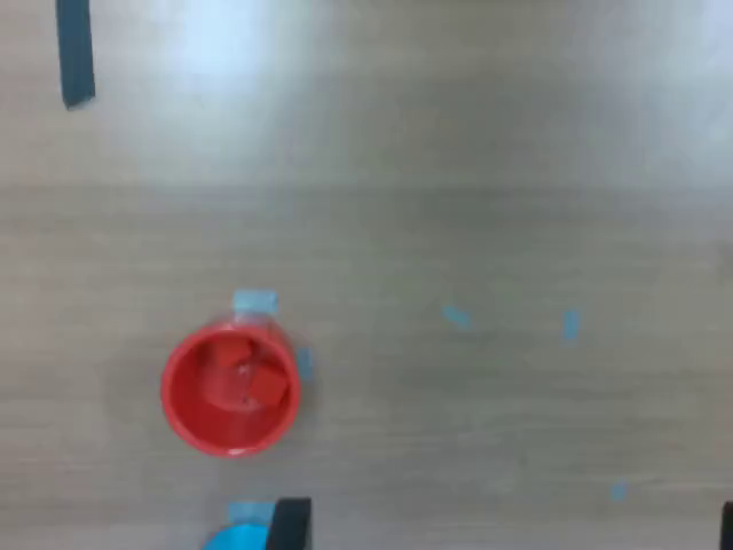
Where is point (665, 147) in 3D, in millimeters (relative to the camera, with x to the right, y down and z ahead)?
(231, -100, 543)

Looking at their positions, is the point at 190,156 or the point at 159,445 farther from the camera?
the point at 159,445

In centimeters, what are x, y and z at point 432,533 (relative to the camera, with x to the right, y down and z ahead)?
(5.6, 21.6, 59.5)

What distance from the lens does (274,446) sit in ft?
1.873

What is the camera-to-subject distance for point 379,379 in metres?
0.565

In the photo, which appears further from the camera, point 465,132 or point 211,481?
point 211,481

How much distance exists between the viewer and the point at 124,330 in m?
0.545

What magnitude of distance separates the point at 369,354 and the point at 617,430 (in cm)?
21.8

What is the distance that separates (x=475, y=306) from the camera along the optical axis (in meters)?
0.558

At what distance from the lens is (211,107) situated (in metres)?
0.516

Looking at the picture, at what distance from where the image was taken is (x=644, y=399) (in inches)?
22.94

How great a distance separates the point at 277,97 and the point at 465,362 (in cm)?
25.4

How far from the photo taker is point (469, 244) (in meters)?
0.548

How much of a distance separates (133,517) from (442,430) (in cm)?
26.2

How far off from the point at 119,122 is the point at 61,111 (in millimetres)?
41

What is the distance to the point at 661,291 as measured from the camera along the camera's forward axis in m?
0.565

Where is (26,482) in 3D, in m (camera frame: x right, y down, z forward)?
(-0.270, 0.164, 0.564)

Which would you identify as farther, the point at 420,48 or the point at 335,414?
the point at 335,414

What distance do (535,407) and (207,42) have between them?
1.251 ft

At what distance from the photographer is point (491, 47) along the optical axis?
521 millimetres

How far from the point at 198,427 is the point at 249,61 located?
0.268m
